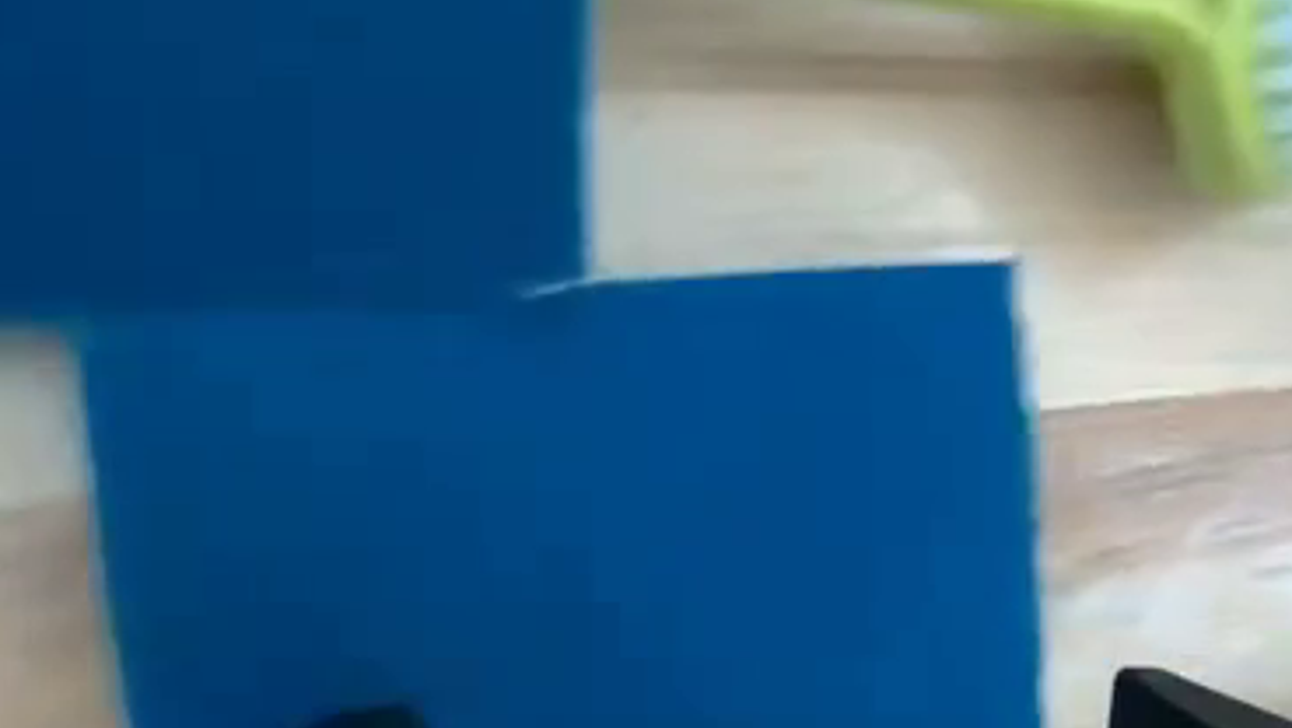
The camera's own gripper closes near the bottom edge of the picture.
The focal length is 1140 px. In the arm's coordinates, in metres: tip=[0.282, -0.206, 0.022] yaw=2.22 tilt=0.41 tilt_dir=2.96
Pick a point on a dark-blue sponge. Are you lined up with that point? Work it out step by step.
Dark-blue sponge: at (575, 558)
Going straight down, the gripper lands at: (684, 668)
Gap right in the image ≈ -0.013 m
Gap up in the image ≈ 0.014 m
Image right, in the arm's axes = (cos(yaw), sin(yaw)) = (cos(2.22), sin(2.22)) = (-0.605, 0.797)
Image up, in the arm's axes = (-sin(yaw), cos(yaw)) = (-0.797, -0.605)
Move = gap right × image right + gap up × image up = -0.013 × (-0.605, 0.797) + 0.014 × (-0.797, -0.605) = (-0.003, -0.019) m
Goal = tip + move = (0.282, -0.206) + (-0.003, -0.019) = (0.279, -0.225) m
Distance to move = √((-0.003)² + (-0.019)²) = 0.019 m
Lined up (within 0.02 m)? 0.019 < 0.02, so yes
